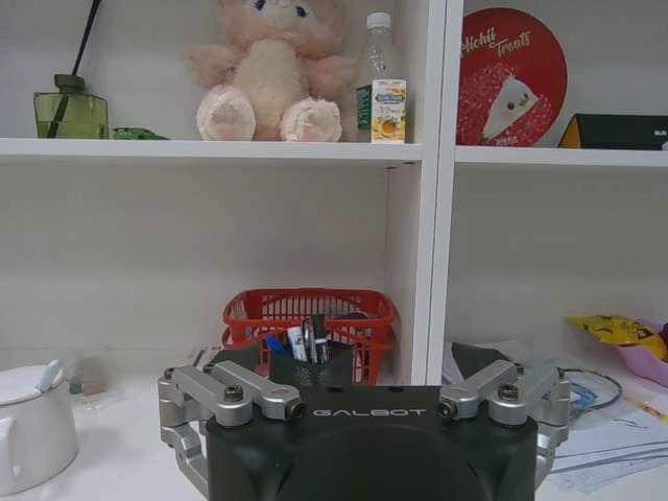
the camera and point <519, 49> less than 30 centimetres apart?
no
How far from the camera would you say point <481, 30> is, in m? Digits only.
0.585
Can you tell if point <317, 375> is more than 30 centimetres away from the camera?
yes
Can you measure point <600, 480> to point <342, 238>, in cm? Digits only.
46.5
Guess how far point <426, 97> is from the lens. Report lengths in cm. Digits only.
44.7
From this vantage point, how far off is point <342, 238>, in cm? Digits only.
70.0
